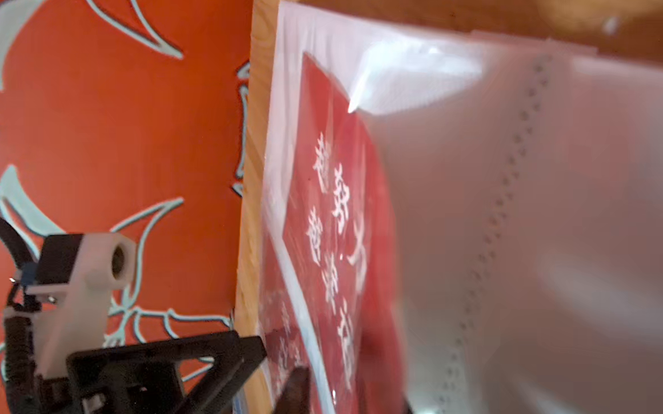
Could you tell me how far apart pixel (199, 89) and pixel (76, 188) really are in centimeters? 16.6 cm
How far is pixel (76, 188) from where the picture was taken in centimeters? 43.0 cm
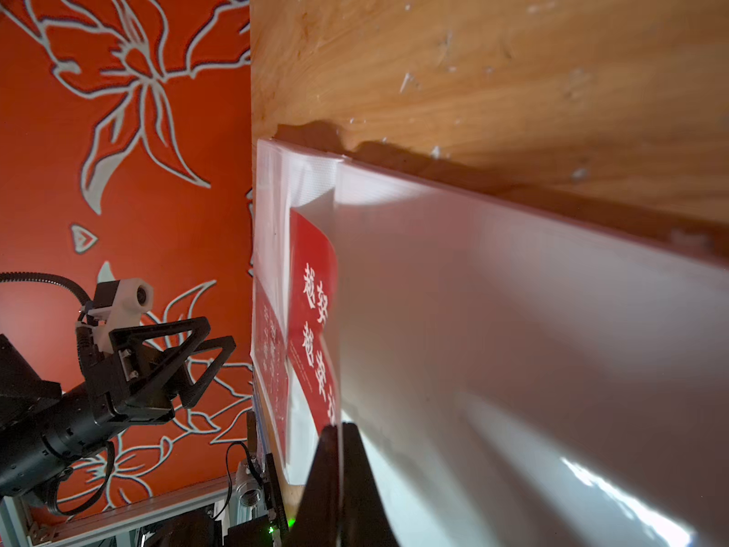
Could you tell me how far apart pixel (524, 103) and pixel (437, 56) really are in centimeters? 3.9 cm
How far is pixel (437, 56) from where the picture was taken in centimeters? 9.7 cm
